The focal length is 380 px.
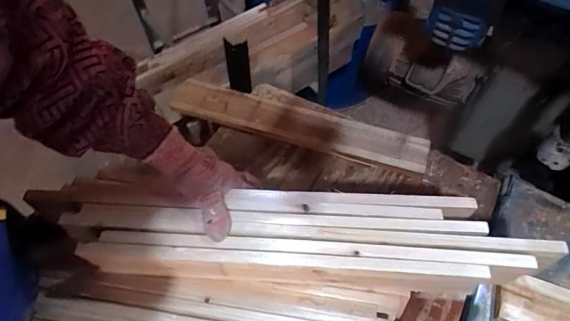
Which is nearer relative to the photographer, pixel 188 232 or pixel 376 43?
pixel 188 232

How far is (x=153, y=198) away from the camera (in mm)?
478

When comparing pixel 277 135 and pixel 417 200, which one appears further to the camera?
pixel 277 135

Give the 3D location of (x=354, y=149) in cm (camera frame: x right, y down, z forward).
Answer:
(12.7, -2.0, 69.1)

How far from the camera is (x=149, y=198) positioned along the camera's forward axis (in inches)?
18.85

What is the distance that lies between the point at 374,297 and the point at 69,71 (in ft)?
1.416

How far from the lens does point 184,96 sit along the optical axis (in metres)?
0.758

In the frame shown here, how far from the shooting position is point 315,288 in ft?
1.616

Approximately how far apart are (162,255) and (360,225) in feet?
0.759

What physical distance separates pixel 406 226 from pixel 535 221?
0.330 metres

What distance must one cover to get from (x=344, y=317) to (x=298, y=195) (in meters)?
0.162

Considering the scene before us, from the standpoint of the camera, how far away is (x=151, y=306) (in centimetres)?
48.5

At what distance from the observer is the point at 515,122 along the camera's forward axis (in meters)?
0.915

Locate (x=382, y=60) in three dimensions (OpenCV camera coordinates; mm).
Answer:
(260, -265, 1009)

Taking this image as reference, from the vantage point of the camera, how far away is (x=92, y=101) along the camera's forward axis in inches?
15.69

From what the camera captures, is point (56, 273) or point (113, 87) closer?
point (113, 87)

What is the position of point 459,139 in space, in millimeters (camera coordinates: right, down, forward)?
(501, -61, 1079)

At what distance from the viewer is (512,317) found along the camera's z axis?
537mm

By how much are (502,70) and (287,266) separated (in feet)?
2.287

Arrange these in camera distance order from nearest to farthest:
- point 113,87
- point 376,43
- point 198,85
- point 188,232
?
point 113,87
point 188,232
point 198,85
point 376,43

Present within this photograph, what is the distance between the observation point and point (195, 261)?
17.53 inches

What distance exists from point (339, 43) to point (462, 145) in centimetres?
46.7

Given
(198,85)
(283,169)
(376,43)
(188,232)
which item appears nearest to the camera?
(188,232)
